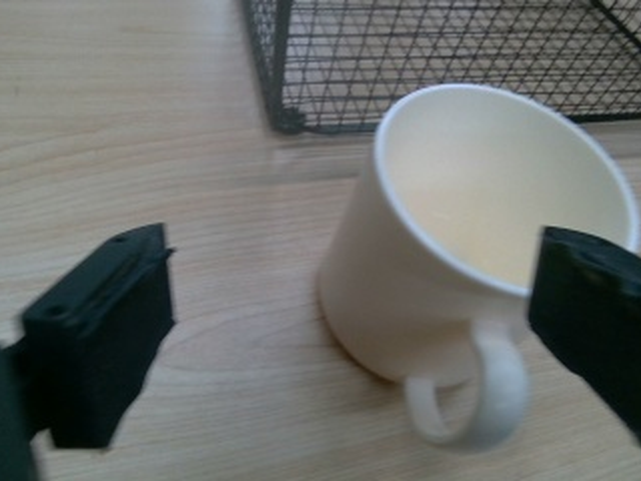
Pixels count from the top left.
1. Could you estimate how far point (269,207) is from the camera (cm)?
~22.3 cm
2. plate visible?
No
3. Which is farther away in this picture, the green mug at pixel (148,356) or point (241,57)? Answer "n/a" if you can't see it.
n/a
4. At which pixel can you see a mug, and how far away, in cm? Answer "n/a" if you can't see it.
(471,229), 18.9 cm
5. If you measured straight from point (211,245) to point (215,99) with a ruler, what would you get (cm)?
~10.2 cm
